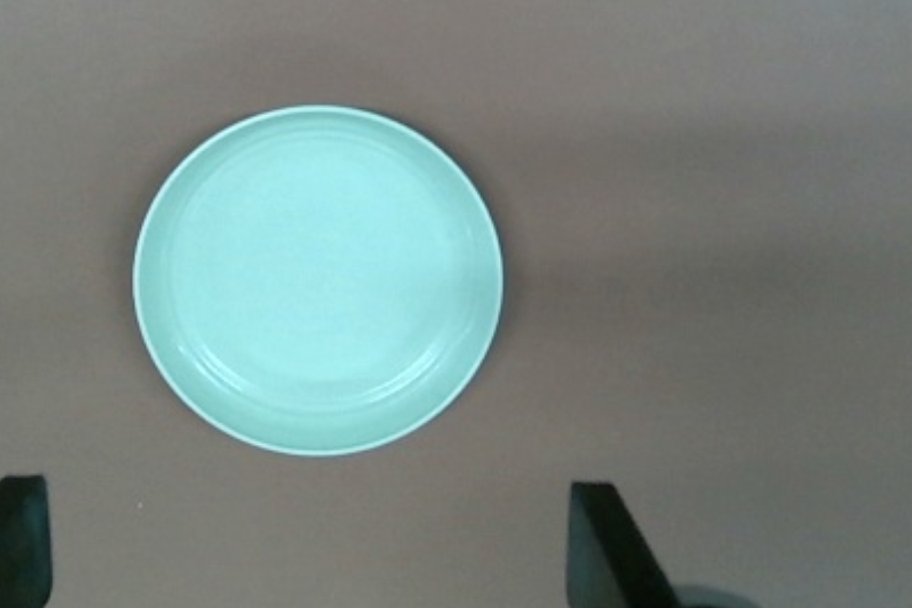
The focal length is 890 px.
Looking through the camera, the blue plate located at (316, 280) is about 50 centimeters away.
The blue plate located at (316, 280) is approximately 20 centimeters in width.
